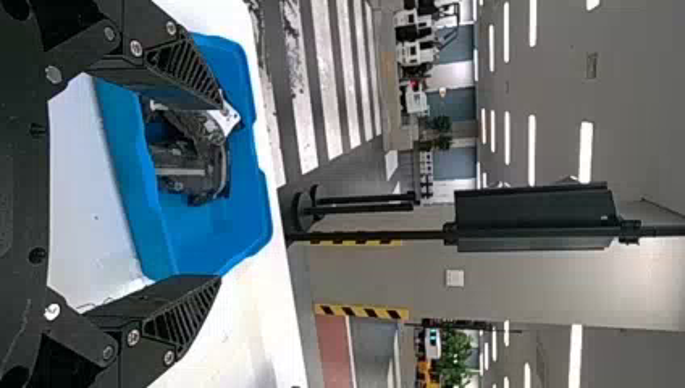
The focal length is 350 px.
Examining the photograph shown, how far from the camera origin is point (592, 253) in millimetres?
2296

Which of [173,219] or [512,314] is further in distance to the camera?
[512,314]

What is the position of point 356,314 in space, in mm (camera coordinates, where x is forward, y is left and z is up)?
(2869, -110, -1000)

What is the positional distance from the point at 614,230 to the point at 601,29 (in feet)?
9.968

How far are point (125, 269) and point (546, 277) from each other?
8.718 ft

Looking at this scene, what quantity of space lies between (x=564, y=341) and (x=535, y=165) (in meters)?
2.697

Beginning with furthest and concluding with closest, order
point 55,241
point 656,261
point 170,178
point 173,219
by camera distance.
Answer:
point 656,261 → point 173,219 → point 170,178 → point 55,241

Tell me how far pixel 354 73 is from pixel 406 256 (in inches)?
114.80

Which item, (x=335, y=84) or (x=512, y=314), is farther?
(x=335, y=84)

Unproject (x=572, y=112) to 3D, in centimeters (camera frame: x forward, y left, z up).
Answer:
(424.6, -281.5, 98.7)

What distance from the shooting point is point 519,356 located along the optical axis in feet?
23.670

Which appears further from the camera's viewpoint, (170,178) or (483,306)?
(483,306)

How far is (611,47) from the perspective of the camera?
10.946 feet

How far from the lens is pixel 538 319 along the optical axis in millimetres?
2490

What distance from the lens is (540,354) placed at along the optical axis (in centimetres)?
587.1

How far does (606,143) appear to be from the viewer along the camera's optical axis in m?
3.436

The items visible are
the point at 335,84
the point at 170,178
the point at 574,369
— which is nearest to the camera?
the point at 170,178

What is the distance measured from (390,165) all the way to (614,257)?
533.0 centimetres

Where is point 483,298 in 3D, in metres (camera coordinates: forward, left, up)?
(2.565, -1.039, -0.778)

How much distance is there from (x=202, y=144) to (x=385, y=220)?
253.2 cm

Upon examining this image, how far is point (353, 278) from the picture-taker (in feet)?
9.199

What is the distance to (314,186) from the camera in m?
3.135

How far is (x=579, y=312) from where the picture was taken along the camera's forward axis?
2.405m
